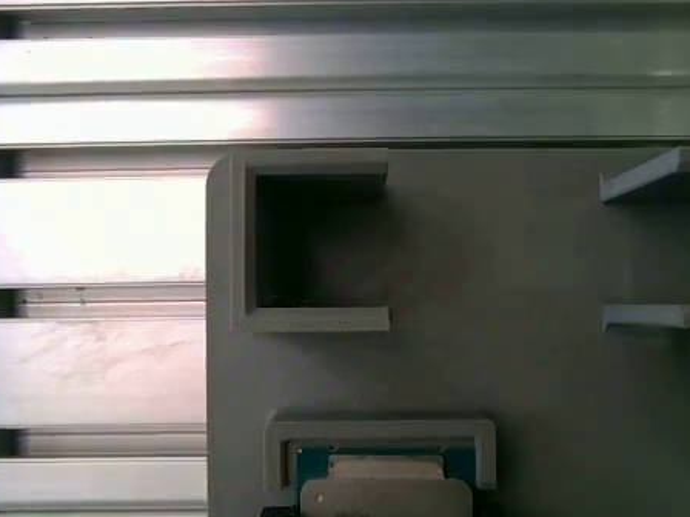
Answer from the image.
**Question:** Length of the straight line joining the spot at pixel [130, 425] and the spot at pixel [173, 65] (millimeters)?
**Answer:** ~103 mm

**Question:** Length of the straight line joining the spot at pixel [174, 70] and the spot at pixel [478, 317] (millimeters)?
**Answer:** ~111 mm

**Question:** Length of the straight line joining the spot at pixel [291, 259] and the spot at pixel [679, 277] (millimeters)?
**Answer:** ~106 mm

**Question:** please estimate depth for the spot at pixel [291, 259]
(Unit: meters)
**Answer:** ~0.166 m

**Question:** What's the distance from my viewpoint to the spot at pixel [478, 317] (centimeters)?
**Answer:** ~16.5 cm

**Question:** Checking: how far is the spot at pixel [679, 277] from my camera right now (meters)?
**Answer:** ~0.165 m

